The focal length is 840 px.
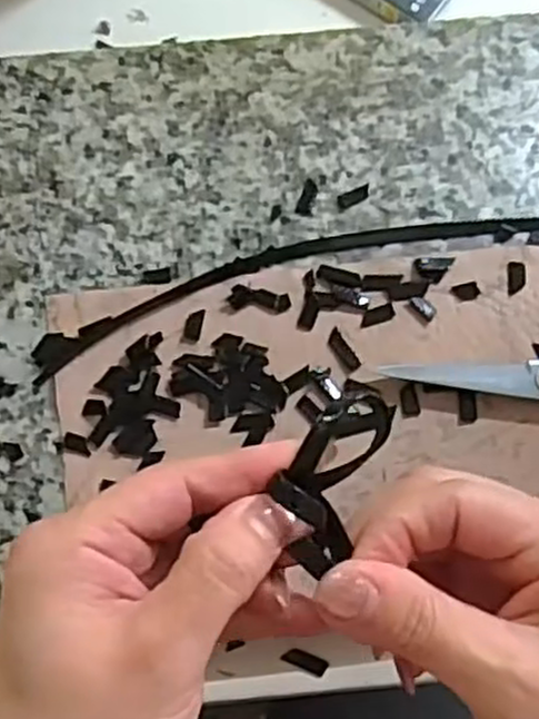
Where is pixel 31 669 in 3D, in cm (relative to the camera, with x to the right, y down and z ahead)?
(-5.9, 7.7, 20.5)

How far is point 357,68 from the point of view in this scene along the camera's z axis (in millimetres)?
418

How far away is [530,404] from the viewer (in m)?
0.360

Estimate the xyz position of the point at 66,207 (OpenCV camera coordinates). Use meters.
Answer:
(-0.093, -0.069, 0.392)

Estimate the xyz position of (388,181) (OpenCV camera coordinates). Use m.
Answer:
(0.056, -0.083, 0.397)

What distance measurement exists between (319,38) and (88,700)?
0.334 meters

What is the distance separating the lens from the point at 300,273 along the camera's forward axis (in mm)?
381

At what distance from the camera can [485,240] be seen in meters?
0.389

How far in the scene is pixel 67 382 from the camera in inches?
14.34

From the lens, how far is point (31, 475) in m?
0.353

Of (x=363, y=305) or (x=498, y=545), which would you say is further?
(x=363, y=305)

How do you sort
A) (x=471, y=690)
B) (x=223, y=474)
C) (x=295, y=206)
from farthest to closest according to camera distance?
(x=295, y=206)
(x=223, y=474)
(x=471, y=690)

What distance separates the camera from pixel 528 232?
390 millimetres

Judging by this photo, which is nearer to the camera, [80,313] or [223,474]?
[223,474]

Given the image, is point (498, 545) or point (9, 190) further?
point (9, 190)

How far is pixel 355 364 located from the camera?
36.7 cm

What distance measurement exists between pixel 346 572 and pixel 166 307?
18.7cm

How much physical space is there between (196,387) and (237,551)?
0.153 meters

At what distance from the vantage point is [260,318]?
1.226 feet

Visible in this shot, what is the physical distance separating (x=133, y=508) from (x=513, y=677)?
0.110 meters

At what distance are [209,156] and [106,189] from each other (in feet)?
0.167

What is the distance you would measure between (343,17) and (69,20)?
143 mm

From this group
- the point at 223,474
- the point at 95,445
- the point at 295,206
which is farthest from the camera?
the point at 295,206
